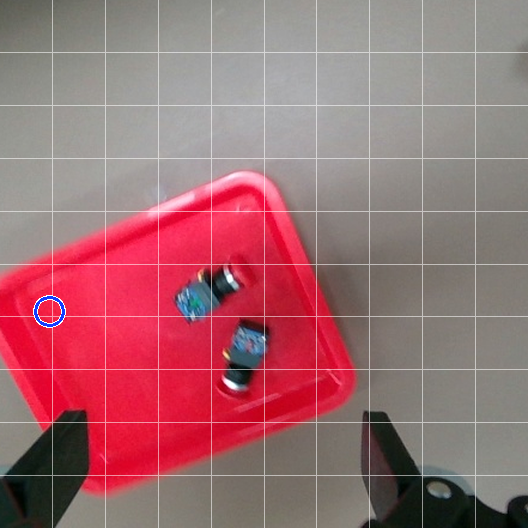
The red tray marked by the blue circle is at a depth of 499 millimetres.
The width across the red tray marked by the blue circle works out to 331 millimetres.
